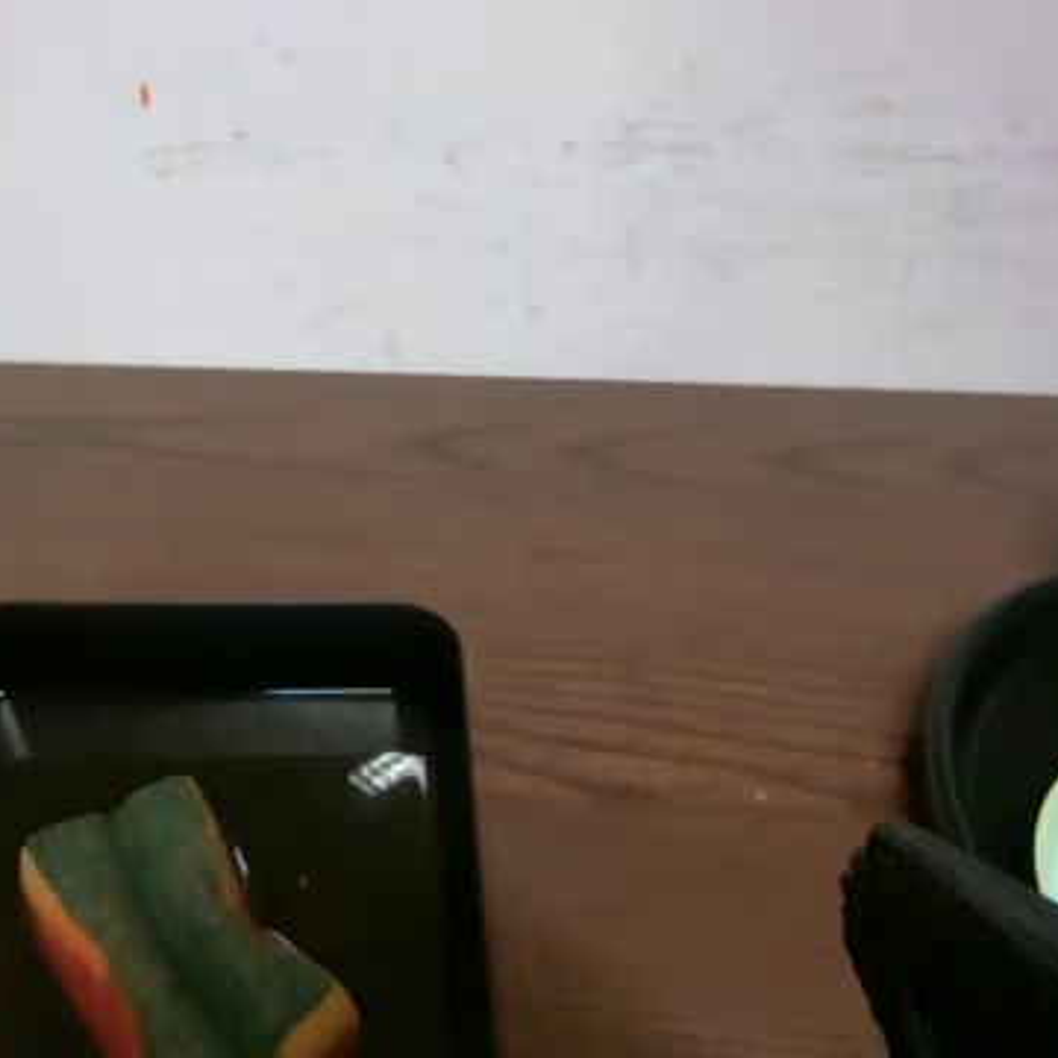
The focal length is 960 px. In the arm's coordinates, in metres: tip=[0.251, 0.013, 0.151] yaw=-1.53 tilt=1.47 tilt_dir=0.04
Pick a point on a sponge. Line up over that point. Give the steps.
Sponge: at (186, 983)
Where the gripper would land: below the image
Offset right in the image ≈ -0.049 m
Offset up in the image ≈ 0.073 m
Image right, in the arm's axes = (cos(yaw), sin(yaw)) = (cos(-1.53), sin(-1.53)) = (0.041, -0.999)
Image up, in the arm's axes = (-sin(yaw), cos(yaw)) = (0.999, 0.041)
Move = offset right × image right + offset up × image up = -0.049 × (0.041, -0.999) + 0.073 × (0.999, 0.041) = (0.071, 0.052) m
New position = tip + move = (0.251, 0.013) + (0.071, 0.052) = (0.322, 0.065) m
Distance to move = √(0.071² + 0.052²) = 0.088 m
Lined up already (within 0.02 m)? 0.088 ≥ 0.02, so no
